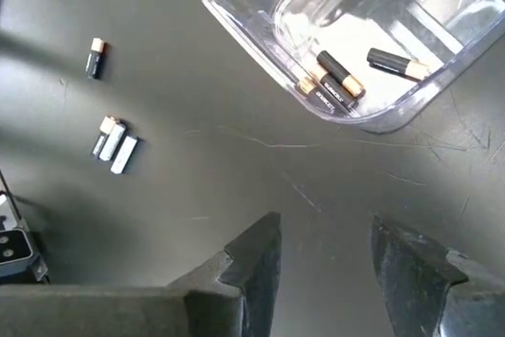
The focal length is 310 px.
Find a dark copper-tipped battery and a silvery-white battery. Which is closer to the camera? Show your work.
Dark copper-tipped battery: pixel (384, 61), depth: about 22.2 cm
Silvery-white battery: pixel (130, 142), depth: about 31.5 cm
Comparison: 22.2 < 31.5
Answer: dark copper-tipped battery
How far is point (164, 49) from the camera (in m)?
0.31
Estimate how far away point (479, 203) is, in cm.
20.4
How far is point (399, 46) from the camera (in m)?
0.23
